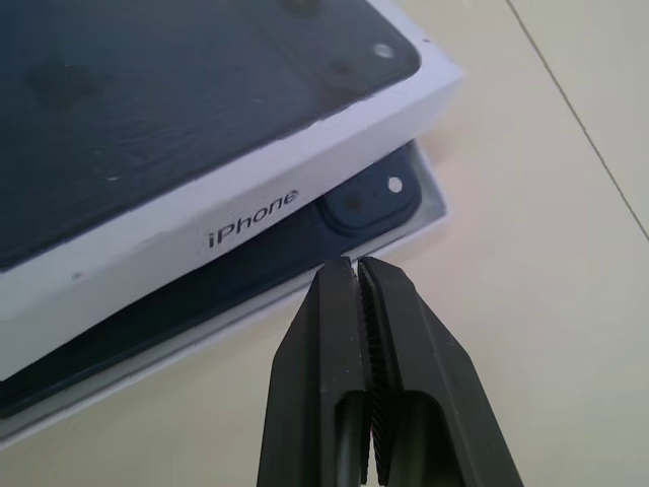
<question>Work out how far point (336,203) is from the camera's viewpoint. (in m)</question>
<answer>0.150 m.</answer>
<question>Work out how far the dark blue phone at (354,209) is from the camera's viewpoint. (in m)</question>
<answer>0.154 m.</answer>
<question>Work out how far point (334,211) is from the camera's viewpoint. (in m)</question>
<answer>0.150 m.</answer>
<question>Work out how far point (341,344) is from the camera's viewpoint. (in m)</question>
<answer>0.065 m.</answer>
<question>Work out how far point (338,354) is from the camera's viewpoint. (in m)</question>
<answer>0.063 m.</answer>
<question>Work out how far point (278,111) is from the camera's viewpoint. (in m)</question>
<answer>0.112 m.</answer>
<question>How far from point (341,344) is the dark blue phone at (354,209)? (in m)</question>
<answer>0.095 m.</answer>
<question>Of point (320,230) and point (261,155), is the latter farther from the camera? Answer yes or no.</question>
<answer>No.</answer>
